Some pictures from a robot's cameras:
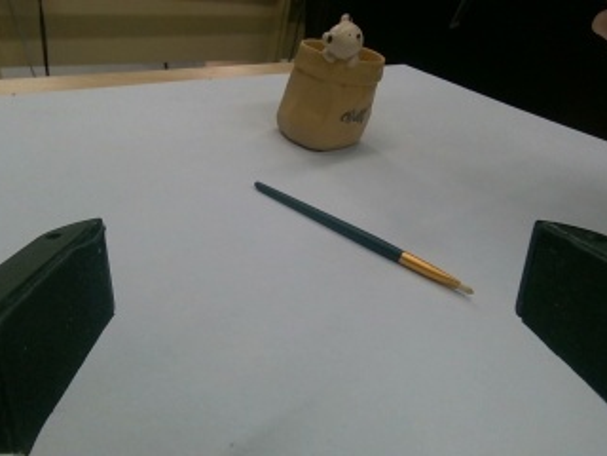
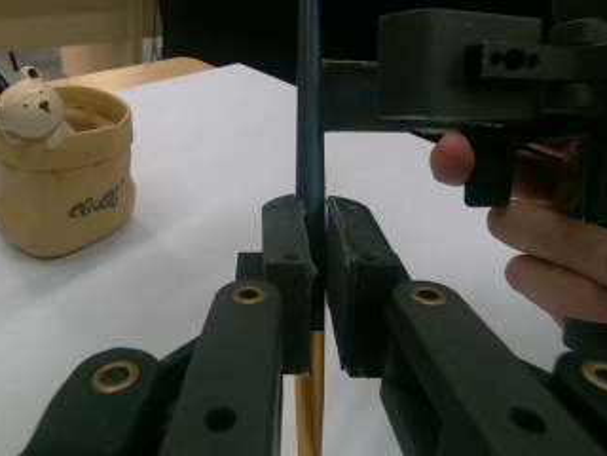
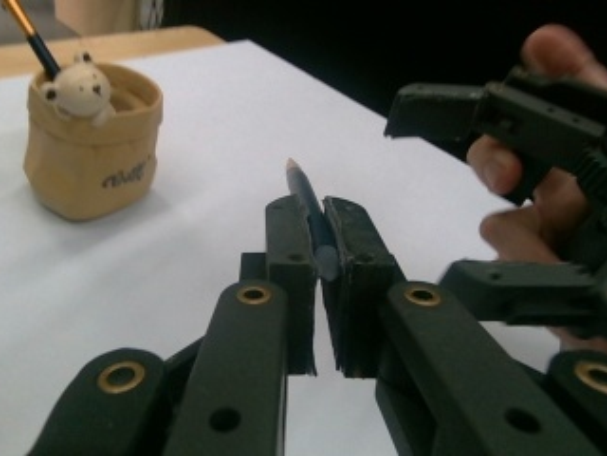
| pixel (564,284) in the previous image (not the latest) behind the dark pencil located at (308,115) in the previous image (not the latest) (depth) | 59mm |
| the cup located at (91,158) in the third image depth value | 232mm |
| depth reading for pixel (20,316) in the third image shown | 202mm |
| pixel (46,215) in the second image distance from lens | 213mm |
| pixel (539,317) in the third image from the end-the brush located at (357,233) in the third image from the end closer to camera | Pixel (539,317) in the third image from the end |
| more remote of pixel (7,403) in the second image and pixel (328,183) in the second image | Pixel (328,183) in the second image |
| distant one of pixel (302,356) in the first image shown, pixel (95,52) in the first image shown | Pixel (95,52) in the first image shown |
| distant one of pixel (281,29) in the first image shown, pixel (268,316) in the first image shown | Pixel (281,29) in the first image shown |
